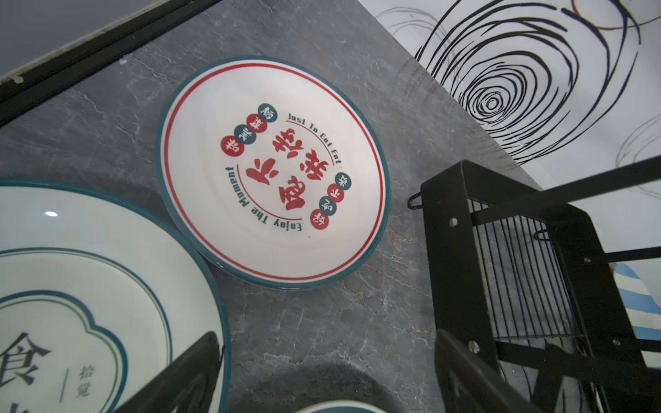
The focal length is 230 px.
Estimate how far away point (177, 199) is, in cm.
16.0
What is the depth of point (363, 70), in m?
0.317
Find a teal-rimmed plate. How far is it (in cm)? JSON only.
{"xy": [111, 294], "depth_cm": 13.8}
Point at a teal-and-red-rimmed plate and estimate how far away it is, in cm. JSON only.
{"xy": [274, 182], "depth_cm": 20.6}
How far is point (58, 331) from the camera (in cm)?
12.5
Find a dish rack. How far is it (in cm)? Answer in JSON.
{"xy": [528, 306], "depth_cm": 32.0}
